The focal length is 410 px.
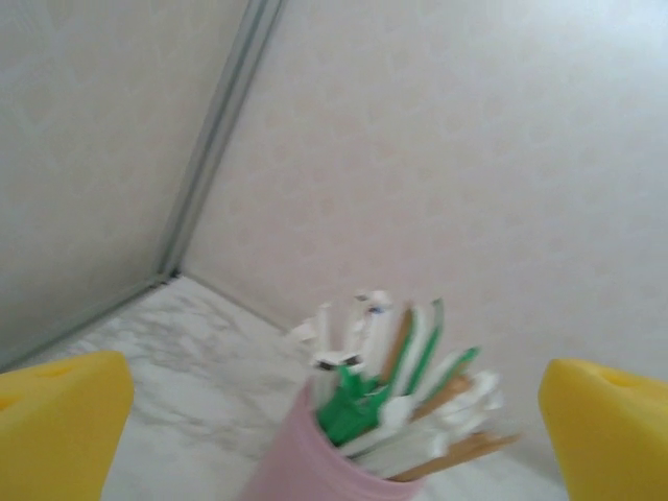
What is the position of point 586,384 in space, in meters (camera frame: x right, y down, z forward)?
(0.049, 0.026, 0.078)

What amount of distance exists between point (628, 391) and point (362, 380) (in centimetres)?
15.7

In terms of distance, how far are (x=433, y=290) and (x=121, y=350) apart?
400 millimetres

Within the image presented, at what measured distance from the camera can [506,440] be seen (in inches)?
8.37

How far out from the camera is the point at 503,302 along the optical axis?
56.1 cm

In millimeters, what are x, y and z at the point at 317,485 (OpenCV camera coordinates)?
(-9, 145, 249)

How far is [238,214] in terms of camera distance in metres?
0.616

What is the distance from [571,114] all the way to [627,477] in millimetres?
514

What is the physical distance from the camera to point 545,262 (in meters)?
0.534

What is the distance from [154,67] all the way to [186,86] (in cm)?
6.7

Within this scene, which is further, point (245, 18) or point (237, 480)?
point (245, 18)

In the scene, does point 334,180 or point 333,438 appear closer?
point 333,438

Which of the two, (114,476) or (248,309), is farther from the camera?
(248,309)

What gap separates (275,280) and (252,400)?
210mm

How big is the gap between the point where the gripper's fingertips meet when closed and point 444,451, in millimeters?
148

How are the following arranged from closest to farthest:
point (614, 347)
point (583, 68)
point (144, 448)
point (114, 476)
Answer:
point (114, 476) → point (144, 448) → point (583, 68) → point (614, 347)

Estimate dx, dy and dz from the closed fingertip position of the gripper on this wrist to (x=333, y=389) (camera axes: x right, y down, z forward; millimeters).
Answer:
(0, 53, 143)

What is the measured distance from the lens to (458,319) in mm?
582

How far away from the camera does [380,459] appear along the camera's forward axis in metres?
0.234

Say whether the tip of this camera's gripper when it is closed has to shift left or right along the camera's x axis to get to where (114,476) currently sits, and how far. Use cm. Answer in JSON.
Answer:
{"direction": "left", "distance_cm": 17.6}

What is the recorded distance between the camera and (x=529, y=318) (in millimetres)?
559

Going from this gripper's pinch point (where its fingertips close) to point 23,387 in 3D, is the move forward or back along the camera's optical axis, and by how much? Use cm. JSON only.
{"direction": "back", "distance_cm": 2.3}

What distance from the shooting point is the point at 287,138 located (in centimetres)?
56.8

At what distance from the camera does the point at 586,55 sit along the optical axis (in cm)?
46.2

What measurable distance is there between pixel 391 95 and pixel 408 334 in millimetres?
334

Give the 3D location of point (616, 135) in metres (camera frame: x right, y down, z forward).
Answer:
(0.334, -0.134, 0.476)

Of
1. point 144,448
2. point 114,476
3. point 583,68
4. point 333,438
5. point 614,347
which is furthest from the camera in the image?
point 614,347
